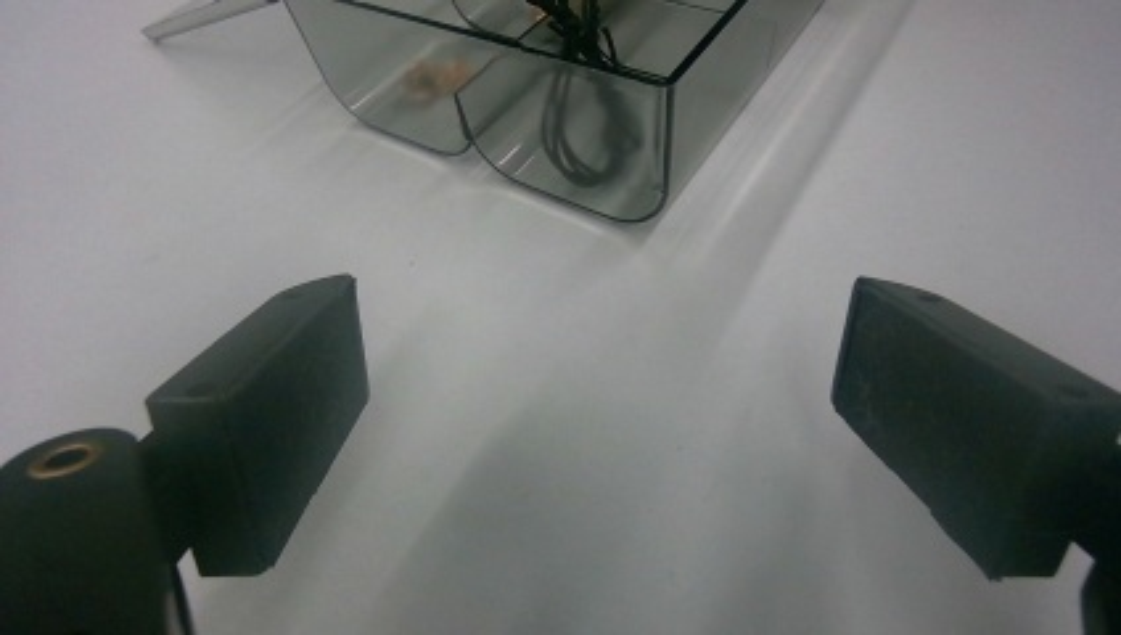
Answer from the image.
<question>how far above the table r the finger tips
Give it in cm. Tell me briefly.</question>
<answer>The fingertips are 1.7 centimeters off the table.</answer>
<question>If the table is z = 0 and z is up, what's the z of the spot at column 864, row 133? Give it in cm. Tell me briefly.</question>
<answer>Relative to the table, the height of the spot at column 864, row 133 is 0.0 centimeters.</answer>
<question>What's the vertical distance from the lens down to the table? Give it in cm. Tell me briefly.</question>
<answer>The lens's height over the table is 11.0 centimeters.</answer>
